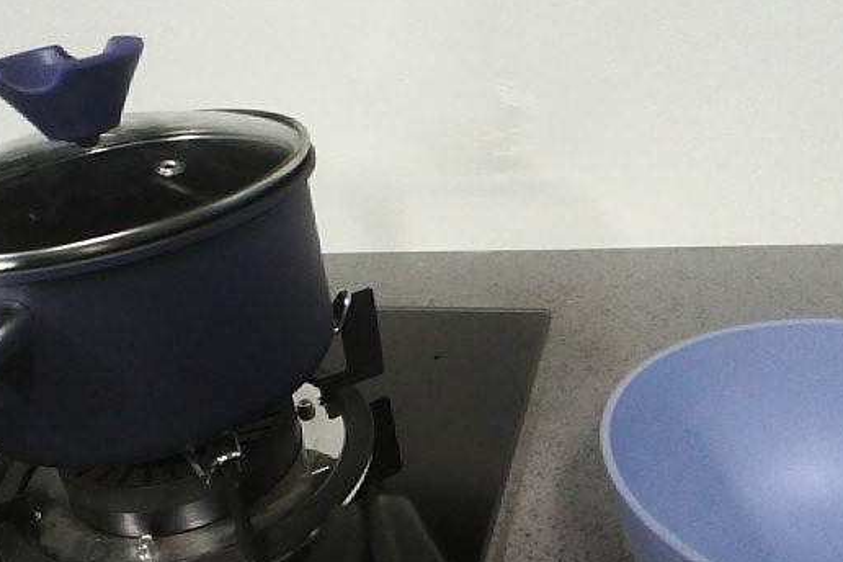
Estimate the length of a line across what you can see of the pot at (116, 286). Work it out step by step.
True span ≈ 14.2 cm
Edges: (89, 57), (89, 464)
Apparent span = 464 − 57 = 407 px
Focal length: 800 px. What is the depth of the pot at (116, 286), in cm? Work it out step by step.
Distance from the camera = focal length × true span ÷ apparent span = 800 × 14.2 ÷ 407 = 27.9 cm
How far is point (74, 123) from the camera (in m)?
0.292
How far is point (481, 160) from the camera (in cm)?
56.4
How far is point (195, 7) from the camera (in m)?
0.559
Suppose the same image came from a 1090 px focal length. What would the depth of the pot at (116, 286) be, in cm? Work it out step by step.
Distance from the camera = focal length × true span ÷ apparent span = 1090 × 14.2 ÷ 407 = 38.0 cm
